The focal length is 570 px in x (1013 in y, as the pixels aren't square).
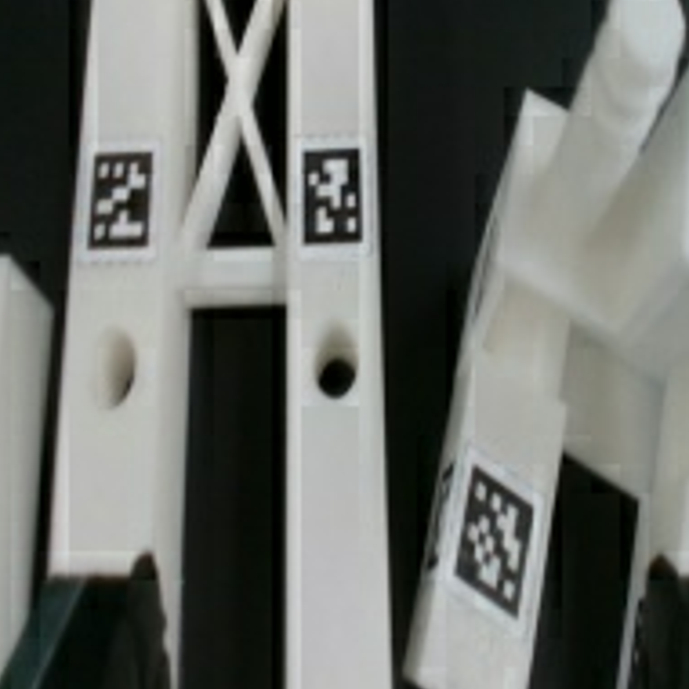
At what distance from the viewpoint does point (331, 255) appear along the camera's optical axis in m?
0.187

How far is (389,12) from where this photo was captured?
23.7 centimetres

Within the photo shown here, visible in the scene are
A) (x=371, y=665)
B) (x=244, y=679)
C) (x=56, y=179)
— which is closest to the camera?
(x=371, y=665)

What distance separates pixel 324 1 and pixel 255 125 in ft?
0.116

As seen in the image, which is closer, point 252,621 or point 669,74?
point 669,74

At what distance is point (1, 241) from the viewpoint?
22.3 cm

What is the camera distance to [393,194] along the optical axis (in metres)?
0.222

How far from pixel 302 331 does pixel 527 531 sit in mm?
77

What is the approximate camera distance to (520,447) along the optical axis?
0.569ft

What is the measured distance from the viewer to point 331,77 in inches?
7.83

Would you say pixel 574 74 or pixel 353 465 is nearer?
pixel 353 465

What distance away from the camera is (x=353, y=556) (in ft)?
0.556

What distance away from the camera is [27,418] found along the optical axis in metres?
0.202

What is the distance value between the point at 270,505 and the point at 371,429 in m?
0.047

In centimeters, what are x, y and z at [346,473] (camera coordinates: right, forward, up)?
(0.1, 17.4, -2.2)

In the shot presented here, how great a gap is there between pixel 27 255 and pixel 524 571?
0.189 metres

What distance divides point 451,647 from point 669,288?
0.081 m

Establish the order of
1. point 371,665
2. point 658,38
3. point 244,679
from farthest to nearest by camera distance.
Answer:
point 244,679, point 371,665, point 658,38

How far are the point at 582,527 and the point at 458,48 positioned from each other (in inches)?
4.54

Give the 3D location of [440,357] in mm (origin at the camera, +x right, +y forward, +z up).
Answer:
(35, 210, -3)

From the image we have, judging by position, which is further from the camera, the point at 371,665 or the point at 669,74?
the point at 371,665

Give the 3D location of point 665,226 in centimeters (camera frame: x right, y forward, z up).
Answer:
(6.9, 12.1, 1.4)

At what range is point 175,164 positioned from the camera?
201 millimetres
